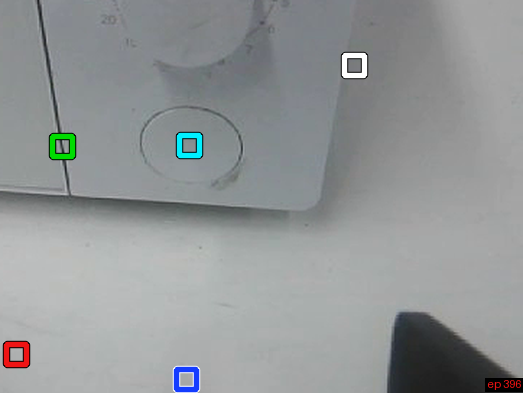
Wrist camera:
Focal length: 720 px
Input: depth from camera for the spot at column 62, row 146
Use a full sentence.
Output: The z-distance from the camera to the spot at column 62, row 146 is 253 millimeters.
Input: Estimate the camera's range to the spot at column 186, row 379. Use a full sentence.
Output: The camera is separated from the spot at column 186, row 379 by 235 millimeters.
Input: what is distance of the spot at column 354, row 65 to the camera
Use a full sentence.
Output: The distance from the camera to the spot at column 354, row 65 is 372 millimeters.
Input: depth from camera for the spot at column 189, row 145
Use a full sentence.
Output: The estimated depth of the spot at column 189, row 145 from the camera is 248 millimeters.
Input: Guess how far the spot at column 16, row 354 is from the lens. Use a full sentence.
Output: The spot at column 16, row 354 appears at a camera distance of 235 millimeters.
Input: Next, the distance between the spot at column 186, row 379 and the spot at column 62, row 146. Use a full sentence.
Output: A straight line from the spot at column 186, row 379 to the spot at column 62, row 146 would be 92 millimeters long.
